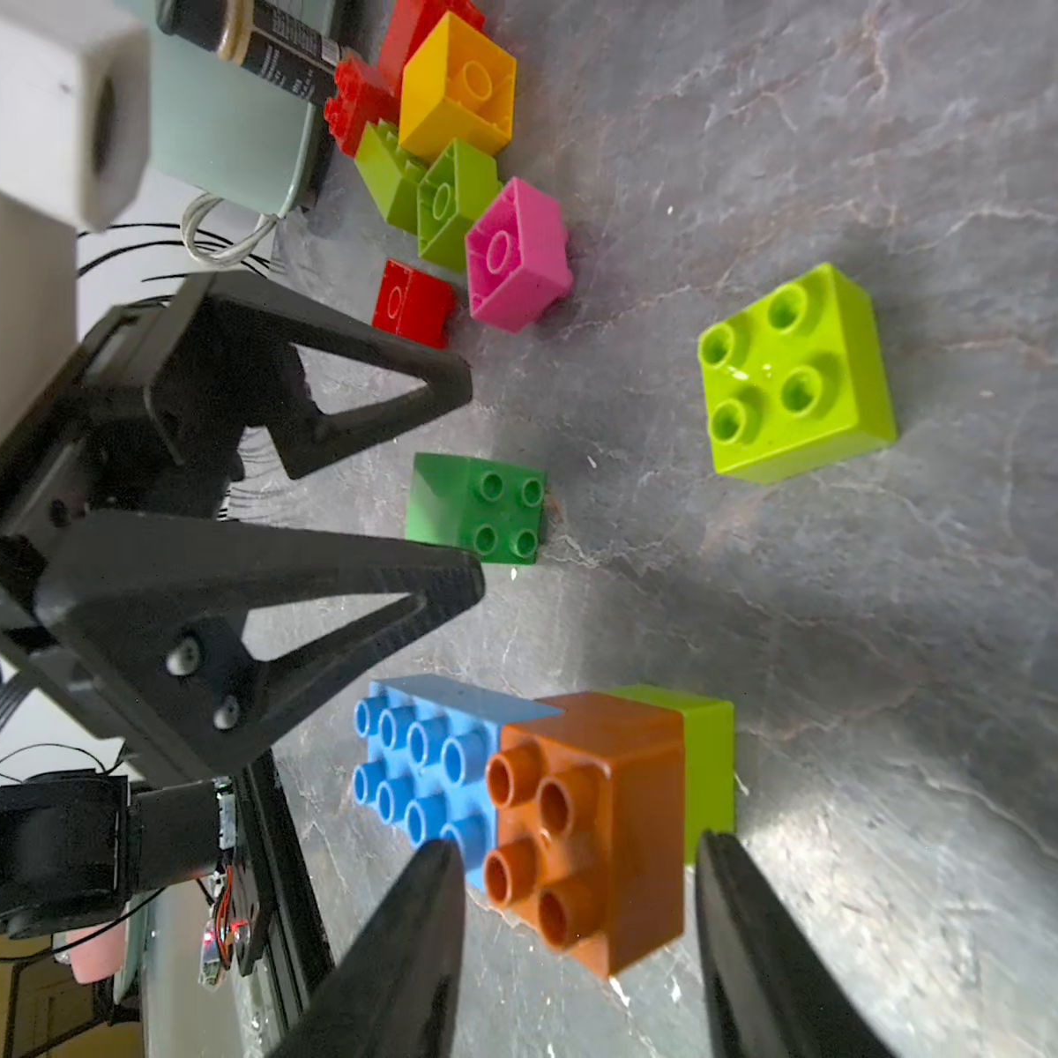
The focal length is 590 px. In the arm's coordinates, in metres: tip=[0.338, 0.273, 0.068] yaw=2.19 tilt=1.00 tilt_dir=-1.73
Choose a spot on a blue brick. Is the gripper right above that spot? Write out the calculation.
Blue brick: pixel (416, 771)
Where the gripper would land: (610, 854)
Gap right in the picture ≈ -0.058 m
Gap up in the picture ≈ 0.005 m
Picture right, in the arm's axes = (cos(yaw), sin(yaw)) = (cos(2.19), sin(2.19)) = (-0.580, 0.814)
Picture up, in the arm's axes = (-sin(yaw), cos(yaw)) = (-0.814, -0.580)
Move = gap right · picture right + gap up · picture up = -0.058 · (-0.580, 0.814) + 0.005 · (-0.814, -0.580) = (0.030, -0.050) m
Target = tip + move = (0.338, 0.273) + (0.030, -0.050) = (0.368, 0.223) m
Length of the move = √(0.030² + (-0.050)²) = 0.058 m
Lined up (within 0.02 m)? 0.058 ≥ 0.02, so no
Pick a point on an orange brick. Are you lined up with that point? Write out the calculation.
Orange brick: pixel (590, 823)
Where the gripper would land: (610, 854)
Gap right in the picture ≈ -0.003 m
Gap up in the picture ≈ 0.005 m
Picture right, in the arm's axes = (cos(yaw), sin(yaw)) = (cos(2.19), sin(2.19)) = (-0.580, 0.814)
Picture up, in the arm's axes = (-sin(yaw), cos(yaw)) = (-0.814, -0.580)
Move = gap right · picture right + gap up · picture up = -0.003 · (-0.580, 0.814) + 0.005 · (-0.814, -0.580) = (-0.002, -0.005) m
Target = tip + move = (0.338, 0.273) + (-0.002, -0.005) = (0.336, 0.268) m
Length of the move = √((-0.002)² + (-0.005)²) = 0.005 m
Lined up (within 0.02 m)? 0.005 < 0.02, so yes
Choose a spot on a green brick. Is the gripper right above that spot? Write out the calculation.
Green brick: pixel (479, 509)
Where the gripper would land: (610, 854)
Gap right in the picture ≈ -0.087 m
Gap up in the picture ≈ 0.072 m
Picture right, in the arm's axes = (cos(yaw), sin(yaw)) = (cos(2.19), sin(2.19)) = (-0.580, 0.814)
Picture up, in the arm's axes = (-sin(yaw), cos(yaw)) = (-0.814, -0.580)
Move = gap right · picture right + gap up · picture up = -0.087 · (-0.580, 0.814) + 0.072 · (-0.814, -0.580) = (-0.008, -0.113) m
Target = tip + move = (0.338, 0.273) + (-0.008, -0.113) = (0.330, 0.160) m
Length of the move = √((-0.008)² + (-0.113)²) = 0.113 m
Lined up (within 0.02 m)? 0.113 ≥ 0.02, so no
